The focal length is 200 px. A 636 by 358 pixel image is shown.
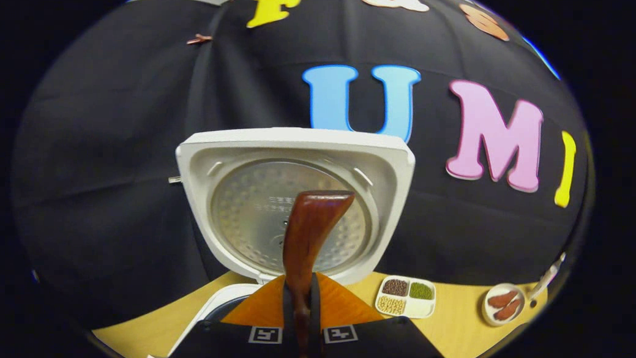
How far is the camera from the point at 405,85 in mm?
435

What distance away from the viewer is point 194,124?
0.578 meters

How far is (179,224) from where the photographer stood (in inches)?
24.48

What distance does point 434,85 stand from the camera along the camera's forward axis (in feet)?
1.331

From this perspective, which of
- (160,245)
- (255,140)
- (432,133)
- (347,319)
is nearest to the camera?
(347,319)

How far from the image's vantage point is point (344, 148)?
0.500 ft

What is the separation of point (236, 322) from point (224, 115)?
698 millimetres

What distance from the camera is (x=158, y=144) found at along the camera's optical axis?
0.527 meters

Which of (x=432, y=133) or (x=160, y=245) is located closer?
(x=432, y=133)

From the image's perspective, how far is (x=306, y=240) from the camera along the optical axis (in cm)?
9.5

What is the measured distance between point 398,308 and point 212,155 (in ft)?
1.629

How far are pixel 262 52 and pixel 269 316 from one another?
0.704 meters

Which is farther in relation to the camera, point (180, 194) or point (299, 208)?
point (180, 194)

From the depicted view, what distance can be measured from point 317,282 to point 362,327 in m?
0.057

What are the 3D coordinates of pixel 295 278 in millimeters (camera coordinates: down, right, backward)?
(66, -12, -102)

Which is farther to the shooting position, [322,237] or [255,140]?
[255,140]

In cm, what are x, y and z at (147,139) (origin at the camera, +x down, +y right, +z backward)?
(-18.1, -63.2, -51.3)

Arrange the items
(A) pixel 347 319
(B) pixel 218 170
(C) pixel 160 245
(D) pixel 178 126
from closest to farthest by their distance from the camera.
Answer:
(A) pixel 347 319 → (B) pixel 218 170 → (D) pixel 178 126 → (C) pixel 160 245

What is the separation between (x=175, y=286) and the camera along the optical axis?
0.715 m

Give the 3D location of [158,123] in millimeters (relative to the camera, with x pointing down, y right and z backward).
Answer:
(-234, -559, -503)

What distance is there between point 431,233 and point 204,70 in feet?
3.269

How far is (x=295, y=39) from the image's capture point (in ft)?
1.415

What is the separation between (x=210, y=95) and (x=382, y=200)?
717 millimetres
